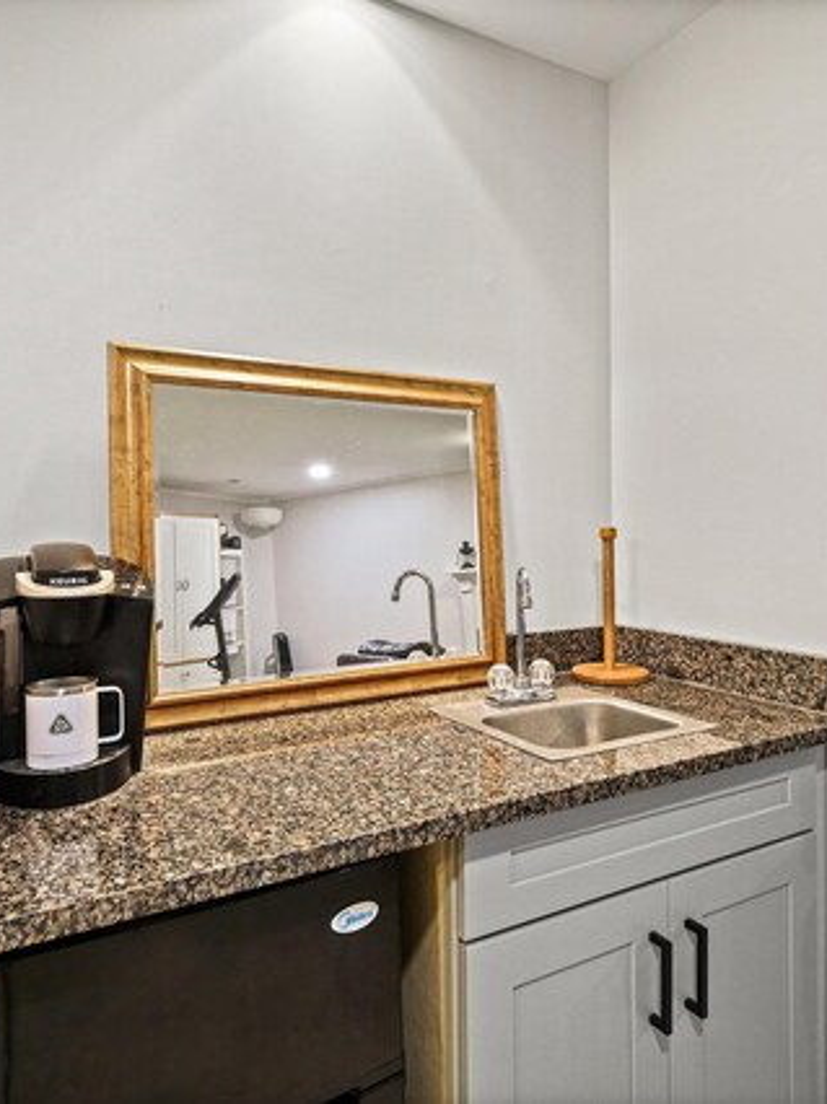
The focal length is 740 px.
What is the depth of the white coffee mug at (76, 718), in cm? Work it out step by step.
Opposite edges: (25, 723), (125, 723)
Physical size ≈ 13.9 cm
Size in the image = 125 - 25 = 100 px
Depth = focal length * physical size / size in the image = 740 * 13.9 / 100 = 102.9 cm
